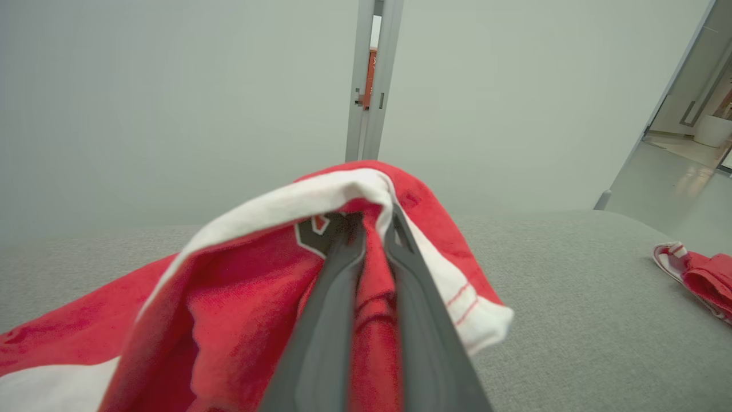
* **point column 205, row 108 camera range:** 21.4 in
* **viewer distance to point column 493, row 53:** 24.8 in
* **the pale wall at column 171, row 103 distance from lens:** 20.7 in
* **point column 108, row 27 depth value:** 17.4 in
* **point column 256, row 185 or point column 637, row 63 in front:** Point column 256, row 185
* **sensor-to-point column 578, row 259 distance:** 15.0 in
* **real distance point column 108, row 27 to the pale wall at column 171, row 103:** 5.8 in
* **point column 474, row 62 observed depth:** 24.8 in
